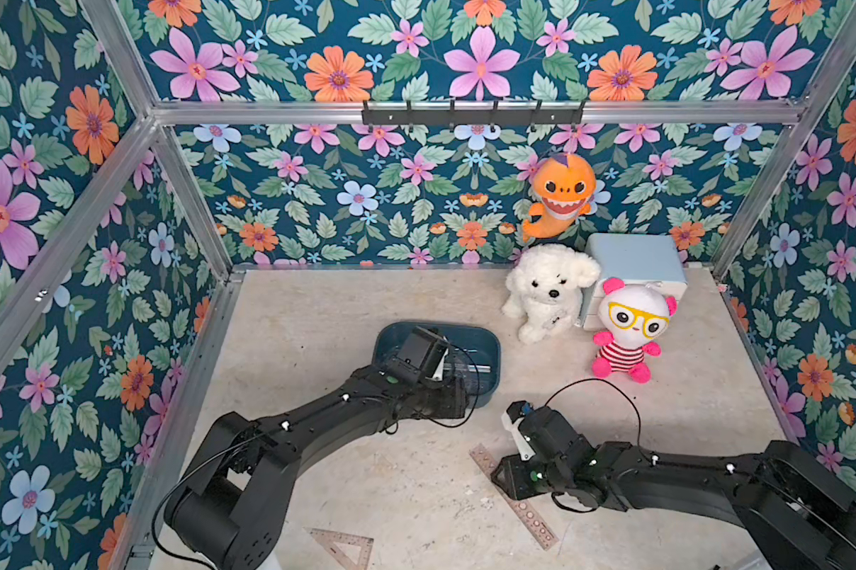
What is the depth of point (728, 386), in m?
1.033
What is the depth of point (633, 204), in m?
1.134
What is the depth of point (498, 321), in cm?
113.0
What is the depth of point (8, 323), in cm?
63.6
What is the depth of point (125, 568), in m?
0.836
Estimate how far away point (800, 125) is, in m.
0.961
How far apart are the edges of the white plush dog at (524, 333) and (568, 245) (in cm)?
21.0
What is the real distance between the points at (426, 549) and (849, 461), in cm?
73.7
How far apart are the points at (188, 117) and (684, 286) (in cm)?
97.3
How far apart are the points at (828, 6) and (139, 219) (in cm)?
123.4
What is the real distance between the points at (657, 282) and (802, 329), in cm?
30.0
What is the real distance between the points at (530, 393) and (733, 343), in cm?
46.6
